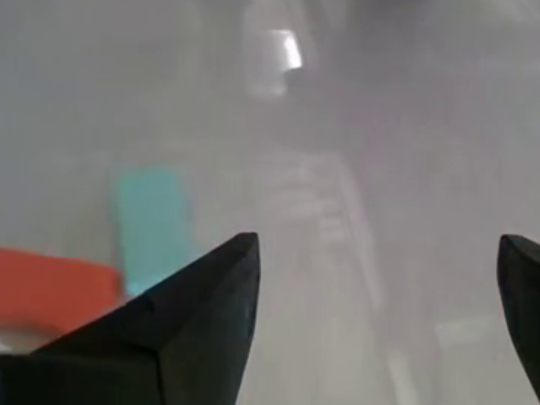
Suppose a check flags an error unless the teal block at [150, 228] sits right of the gripper from the camera's view. Would the check pass? -> no
Ignoring the half of the frame that the teal block at [150, 228] is in, which half remains to look at, left or right? -> right
For a person standing where the camera is and facing the same way, which hand, left or right, is nearer to the red block at [29, 290]? -> left
Using screen coordinates where y increases downward, is the dy needed to move a cursor from the teal block at [150, 228] to the red block at [29, 290] negative or positive? -> positive
Suppose the wrist-camera picture is spun 180 degrees. Of the red block at [29, 290] or the teal block at [150, 228], which ends up closer to the image's bottom? -> the teal block
